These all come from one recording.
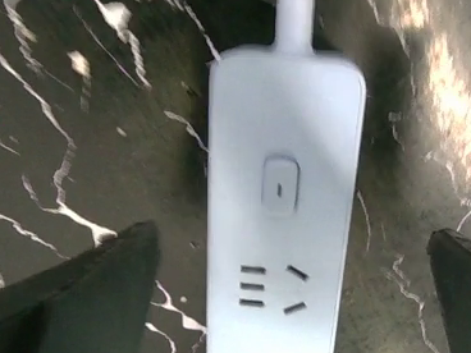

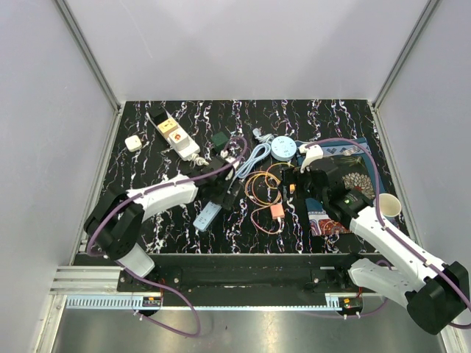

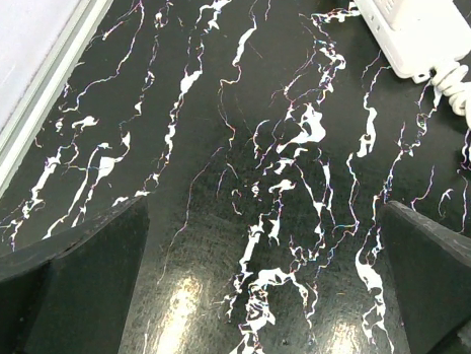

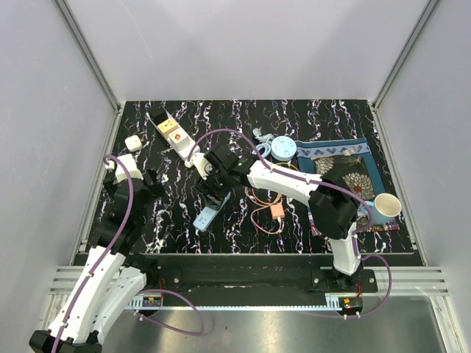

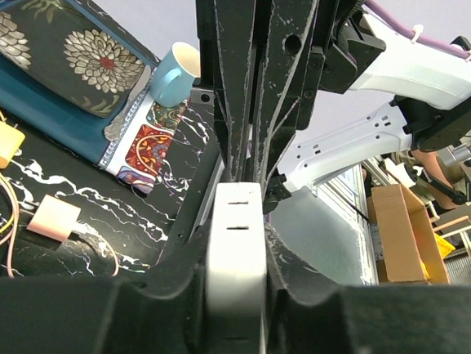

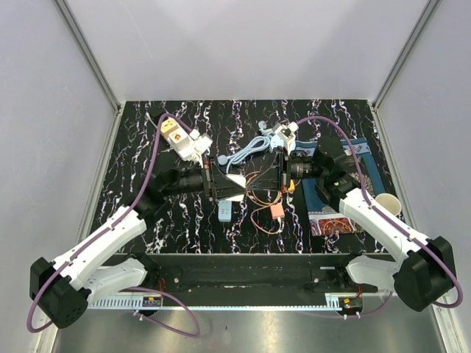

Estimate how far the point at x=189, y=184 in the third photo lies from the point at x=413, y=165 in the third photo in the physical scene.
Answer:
Roughly 8.0 inches.
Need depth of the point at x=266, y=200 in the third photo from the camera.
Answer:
About 13.6 inches from the camera.
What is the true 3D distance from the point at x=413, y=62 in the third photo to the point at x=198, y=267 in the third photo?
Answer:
~10.5 inches
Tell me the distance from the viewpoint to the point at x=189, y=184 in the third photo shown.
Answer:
Somewhere near 13.9 inches.
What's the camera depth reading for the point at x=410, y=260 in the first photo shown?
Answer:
It's 7.1 inches away.
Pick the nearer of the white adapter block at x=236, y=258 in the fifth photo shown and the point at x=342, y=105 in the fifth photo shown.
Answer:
The white adapter block at x=236, y=258 in the fifth photo shown, by the look of it.
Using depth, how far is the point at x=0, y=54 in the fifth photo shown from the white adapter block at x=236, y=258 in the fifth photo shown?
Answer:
Somewhere around 20.2 inches.
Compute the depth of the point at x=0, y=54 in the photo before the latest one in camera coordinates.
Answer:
17.4 inches or so.
